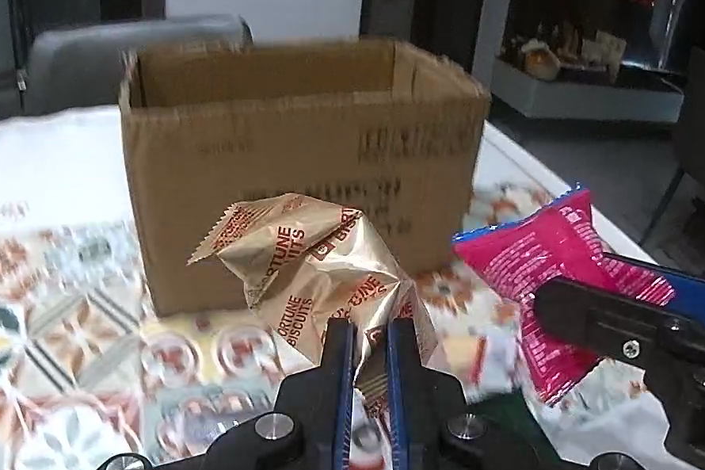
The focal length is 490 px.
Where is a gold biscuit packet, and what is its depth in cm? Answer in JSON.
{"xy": [310, 262], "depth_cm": 14.7}
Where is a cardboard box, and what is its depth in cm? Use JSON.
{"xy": [376, 126], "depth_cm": 28.8}
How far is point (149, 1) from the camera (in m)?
1.199
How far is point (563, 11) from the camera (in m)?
2.460
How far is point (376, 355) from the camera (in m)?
0.126
